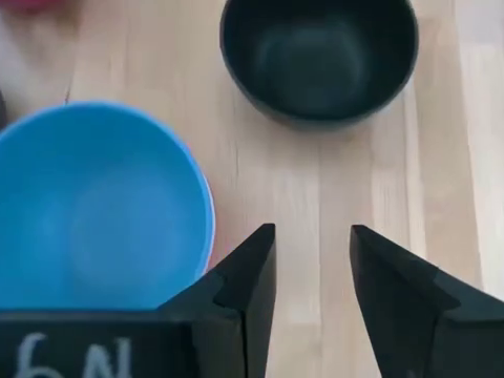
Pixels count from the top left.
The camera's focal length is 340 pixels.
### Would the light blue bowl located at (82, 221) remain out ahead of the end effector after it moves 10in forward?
No

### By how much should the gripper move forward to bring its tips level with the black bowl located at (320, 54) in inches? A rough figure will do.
Roughly 10in ahead of the tips.

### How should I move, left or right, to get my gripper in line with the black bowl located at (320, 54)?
Right for the black bowl located at (320, 54).

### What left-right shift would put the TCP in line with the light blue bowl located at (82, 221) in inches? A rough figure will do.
6in to the left or so.

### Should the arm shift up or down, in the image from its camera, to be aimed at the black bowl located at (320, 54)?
I'd say up.

